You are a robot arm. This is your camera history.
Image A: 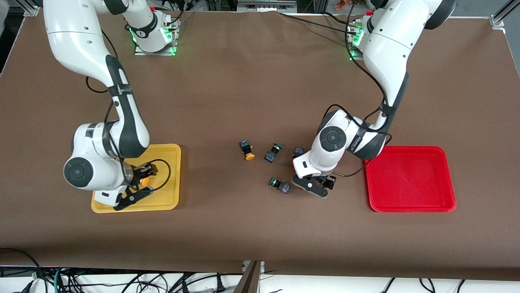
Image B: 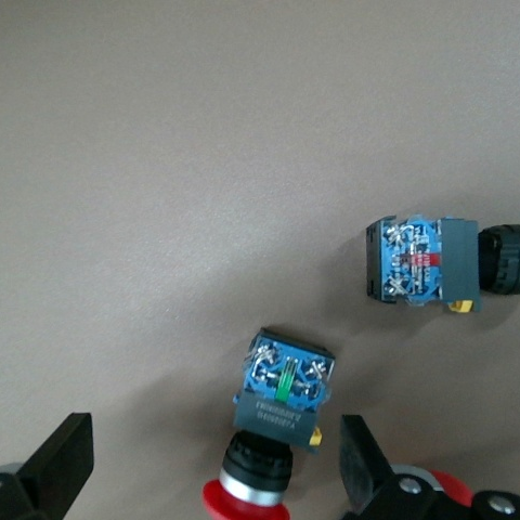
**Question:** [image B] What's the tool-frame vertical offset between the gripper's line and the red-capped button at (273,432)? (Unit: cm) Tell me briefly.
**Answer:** 0.6 cm down in the tool frame.

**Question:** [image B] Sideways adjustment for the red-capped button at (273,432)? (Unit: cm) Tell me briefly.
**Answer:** 2.2 cm to the right, more or less.

